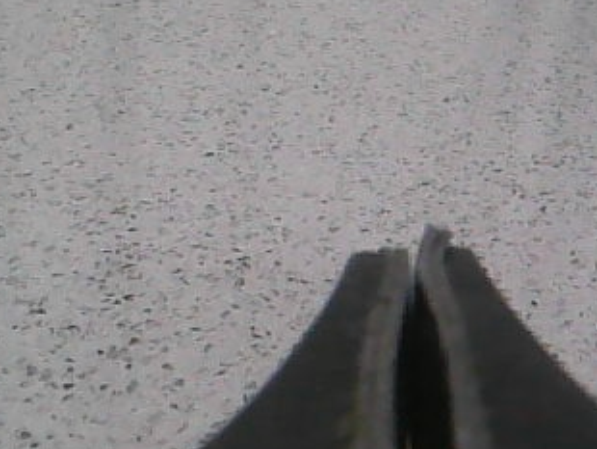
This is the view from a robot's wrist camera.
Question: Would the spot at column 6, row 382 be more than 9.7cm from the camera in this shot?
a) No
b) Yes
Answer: b

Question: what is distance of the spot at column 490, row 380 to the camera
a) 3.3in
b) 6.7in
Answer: a

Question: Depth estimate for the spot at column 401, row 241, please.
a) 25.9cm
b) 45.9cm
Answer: a

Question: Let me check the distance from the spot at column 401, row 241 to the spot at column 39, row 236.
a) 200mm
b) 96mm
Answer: b

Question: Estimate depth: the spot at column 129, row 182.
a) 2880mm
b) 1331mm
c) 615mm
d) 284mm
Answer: d

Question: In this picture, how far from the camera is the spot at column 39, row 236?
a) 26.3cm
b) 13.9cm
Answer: a

